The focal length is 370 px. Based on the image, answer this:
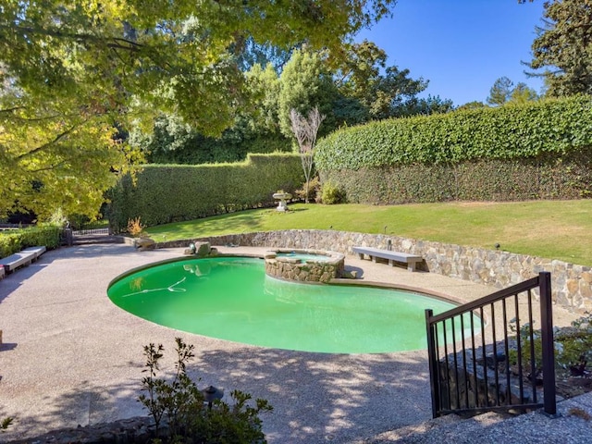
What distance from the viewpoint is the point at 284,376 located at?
4.50 metres

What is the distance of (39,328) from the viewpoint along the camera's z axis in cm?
629

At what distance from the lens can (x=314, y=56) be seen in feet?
84.3

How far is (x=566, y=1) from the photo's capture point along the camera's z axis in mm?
15430

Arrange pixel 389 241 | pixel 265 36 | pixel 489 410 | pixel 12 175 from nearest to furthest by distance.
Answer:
pixel 489 410, pixel 265 36, pixel 12 175, pixel 389 241

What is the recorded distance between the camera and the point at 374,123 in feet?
57.2

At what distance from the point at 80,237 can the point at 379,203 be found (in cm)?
1426

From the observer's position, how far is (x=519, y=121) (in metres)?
13.1

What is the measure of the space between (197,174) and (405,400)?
1905 centimetres

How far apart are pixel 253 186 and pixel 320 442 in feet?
64.6

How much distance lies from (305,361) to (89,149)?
4810 mm

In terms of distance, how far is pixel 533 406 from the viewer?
2.61 metres

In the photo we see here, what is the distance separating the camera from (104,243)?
17.5m

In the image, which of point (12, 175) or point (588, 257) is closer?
point (12, 175)

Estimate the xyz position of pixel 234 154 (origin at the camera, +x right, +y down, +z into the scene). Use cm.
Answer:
(-456, -505, 2775)

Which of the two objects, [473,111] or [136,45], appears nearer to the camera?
[136,45]

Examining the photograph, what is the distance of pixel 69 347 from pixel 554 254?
9198 mm

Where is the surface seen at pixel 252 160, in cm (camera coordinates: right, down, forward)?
(-262, -367, 2230)

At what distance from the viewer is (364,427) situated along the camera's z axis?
3.40 m

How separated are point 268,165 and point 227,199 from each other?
324 centimetres

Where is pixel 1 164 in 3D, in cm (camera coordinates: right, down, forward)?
(-361, -71, 459)

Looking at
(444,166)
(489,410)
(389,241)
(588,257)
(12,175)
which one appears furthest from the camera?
(444,166)

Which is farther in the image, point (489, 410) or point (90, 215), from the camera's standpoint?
point (90, 215)
